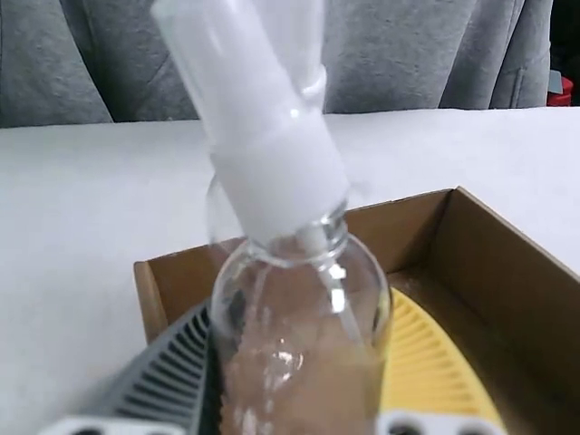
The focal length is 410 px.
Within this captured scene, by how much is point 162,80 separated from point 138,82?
1.9 centimetres

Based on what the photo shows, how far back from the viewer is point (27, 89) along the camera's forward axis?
299 mm

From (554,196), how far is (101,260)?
0.31 metres

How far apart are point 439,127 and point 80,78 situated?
0.977ft

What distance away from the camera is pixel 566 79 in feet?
3.43

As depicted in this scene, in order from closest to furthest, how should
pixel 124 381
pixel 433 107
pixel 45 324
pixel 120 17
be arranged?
1. pixel 124 381
2. pixel 45 324
3. pixel 120 17
4. pixel 433 107

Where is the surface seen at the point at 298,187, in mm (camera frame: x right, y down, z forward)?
(1, -6, 78)

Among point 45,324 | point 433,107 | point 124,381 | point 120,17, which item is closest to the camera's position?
point 124,381

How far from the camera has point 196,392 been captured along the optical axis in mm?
83

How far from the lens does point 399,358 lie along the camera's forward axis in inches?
3.55

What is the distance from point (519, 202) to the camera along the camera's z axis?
291 millimetres

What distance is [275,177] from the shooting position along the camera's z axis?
7.6cm

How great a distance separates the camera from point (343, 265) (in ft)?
0.29

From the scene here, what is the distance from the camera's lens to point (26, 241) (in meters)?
0.23

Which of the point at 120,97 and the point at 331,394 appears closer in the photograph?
the point at 331,394

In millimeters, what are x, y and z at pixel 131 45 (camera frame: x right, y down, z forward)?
(-116, -125, 298)

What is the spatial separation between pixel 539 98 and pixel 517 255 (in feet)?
0.96

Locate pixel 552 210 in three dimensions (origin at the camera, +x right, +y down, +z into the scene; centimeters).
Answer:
(18.2, -0.5, 28.6)

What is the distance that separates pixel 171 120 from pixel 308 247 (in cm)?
29.1

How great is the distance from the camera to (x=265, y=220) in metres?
0.08

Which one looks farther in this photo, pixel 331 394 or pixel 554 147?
pixel 554 147

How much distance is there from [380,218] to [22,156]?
0.26 metres

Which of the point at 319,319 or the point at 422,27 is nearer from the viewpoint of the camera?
the point at 319,319
